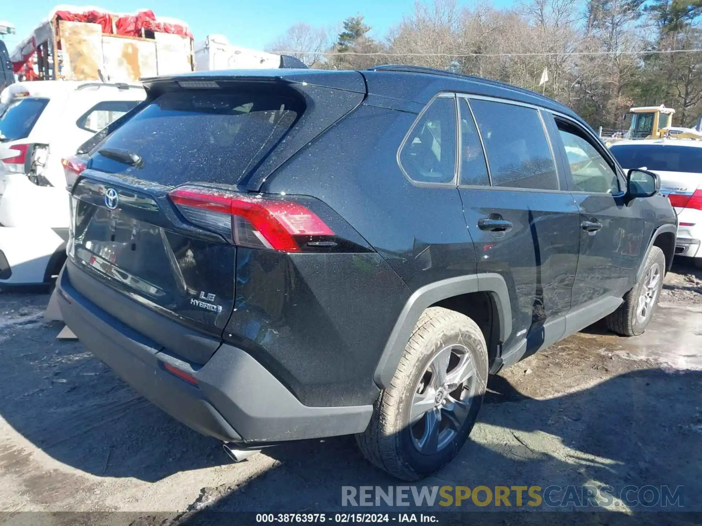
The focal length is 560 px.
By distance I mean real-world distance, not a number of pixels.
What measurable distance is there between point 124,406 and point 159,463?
0.68 metres

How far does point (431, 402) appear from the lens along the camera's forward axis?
2742 mm

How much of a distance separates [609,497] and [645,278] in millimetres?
2564

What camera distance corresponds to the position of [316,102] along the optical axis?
2.26 meters

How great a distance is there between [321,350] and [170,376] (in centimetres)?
60

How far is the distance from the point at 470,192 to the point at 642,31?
1804 inches

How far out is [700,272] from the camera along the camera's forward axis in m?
7.41

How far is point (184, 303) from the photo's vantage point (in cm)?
219

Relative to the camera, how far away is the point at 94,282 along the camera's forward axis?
2.69m

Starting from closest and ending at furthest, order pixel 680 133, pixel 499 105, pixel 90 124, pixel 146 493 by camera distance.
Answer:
1. pixel 146 493
2. pixel 499 105
3. pixel 90 124
4. pixel 680 133

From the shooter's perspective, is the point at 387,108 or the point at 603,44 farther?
the point at 603,44

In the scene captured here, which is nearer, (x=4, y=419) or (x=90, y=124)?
(x=4, y=419)

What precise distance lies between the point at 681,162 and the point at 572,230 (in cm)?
478

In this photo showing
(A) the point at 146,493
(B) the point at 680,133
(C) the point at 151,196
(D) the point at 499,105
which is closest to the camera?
(C) the point at 151,196

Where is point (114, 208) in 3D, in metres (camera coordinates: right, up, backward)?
(-1.05, 0.24, -2.48)

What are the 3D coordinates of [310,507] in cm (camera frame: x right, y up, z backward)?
(-19, -115, -261)

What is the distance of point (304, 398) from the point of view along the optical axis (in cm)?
217

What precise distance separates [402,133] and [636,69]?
4356 cm

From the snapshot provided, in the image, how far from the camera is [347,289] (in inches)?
84.6

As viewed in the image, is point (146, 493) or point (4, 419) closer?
point (146, 493)

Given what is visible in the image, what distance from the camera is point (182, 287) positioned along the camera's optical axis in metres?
2.19

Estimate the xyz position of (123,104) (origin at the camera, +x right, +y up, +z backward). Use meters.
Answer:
(-2.39, 1.67, -5.86)

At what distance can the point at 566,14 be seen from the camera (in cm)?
3769
